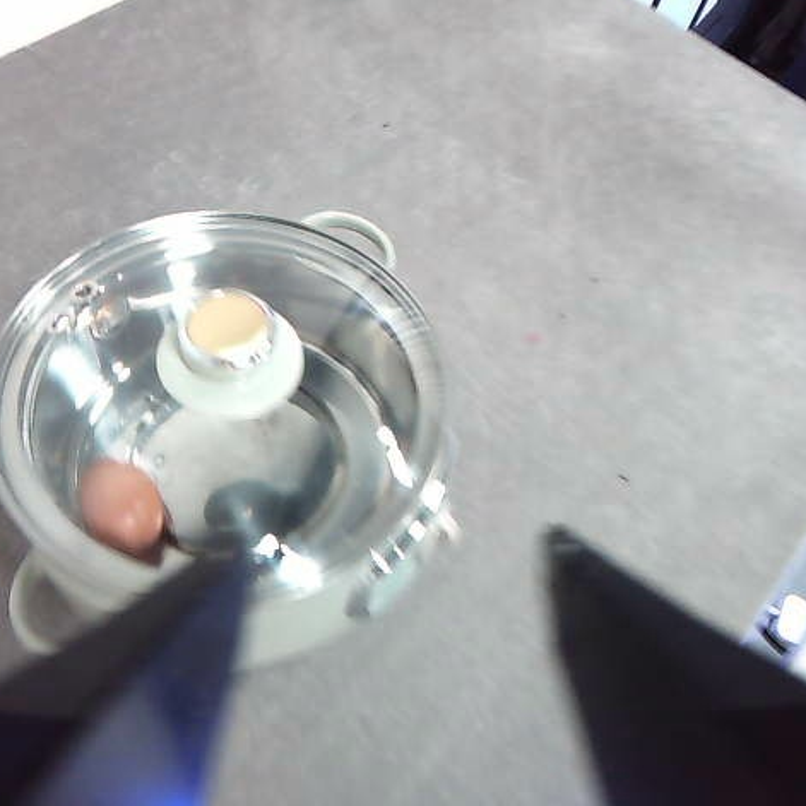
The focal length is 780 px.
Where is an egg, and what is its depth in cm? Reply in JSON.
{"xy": [122, 510], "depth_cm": 41.6}
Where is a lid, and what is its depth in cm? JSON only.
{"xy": [233, 356], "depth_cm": 35.8}
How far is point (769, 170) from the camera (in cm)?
75.8
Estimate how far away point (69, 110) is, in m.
0.685
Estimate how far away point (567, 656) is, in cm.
11.9
